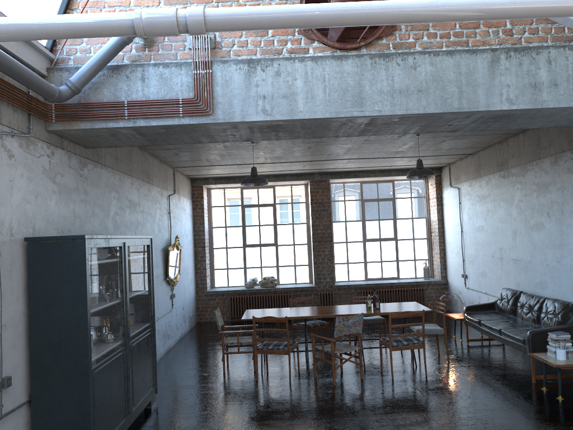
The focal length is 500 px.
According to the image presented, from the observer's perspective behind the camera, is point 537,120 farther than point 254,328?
No

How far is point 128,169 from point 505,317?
6.92m

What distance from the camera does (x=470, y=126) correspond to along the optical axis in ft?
19.8

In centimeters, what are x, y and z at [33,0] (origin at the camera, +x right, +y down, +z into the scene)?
(-247, -209, 485)

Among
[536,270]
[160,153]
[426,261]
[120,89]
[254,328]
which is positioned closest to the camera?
[120,89]

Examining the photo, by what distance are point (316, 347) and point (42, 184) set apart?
4556 mm

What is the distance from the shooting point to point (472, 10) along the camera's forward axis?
2.04 metres

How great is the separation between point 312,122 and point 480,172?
6716mm

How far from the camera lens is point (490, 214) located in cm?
1045

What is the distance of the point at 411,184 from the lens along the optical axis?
14.4 metres

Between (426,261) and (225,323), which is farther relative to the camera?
(426,261)

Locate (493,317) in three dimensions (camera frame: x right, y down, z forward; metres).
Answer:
(3.67, 1.81, 8.80)

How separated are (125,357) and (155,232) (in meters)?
4.13

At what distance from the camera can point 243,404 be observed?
21.6ft

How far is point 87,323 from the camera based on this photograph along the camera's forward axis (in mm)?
4603

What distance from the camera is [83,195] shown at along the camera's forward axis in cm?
615

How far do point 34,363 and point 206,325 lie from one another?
8.40 m

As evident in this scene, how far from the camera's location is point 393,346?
746 cm

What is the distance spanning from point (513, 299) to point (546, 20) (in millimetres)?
5054

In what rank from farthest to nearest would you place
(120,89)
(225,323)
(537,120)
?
1. (225,323)
2. (537,120)
3. (120,89)

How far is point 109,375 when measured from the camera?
5.14 metres

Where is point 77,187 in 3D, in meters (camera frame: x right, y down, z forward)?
(-2.51, -0.33, 5.97)

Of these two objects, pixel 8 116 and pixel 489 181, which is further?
pixel 489 181
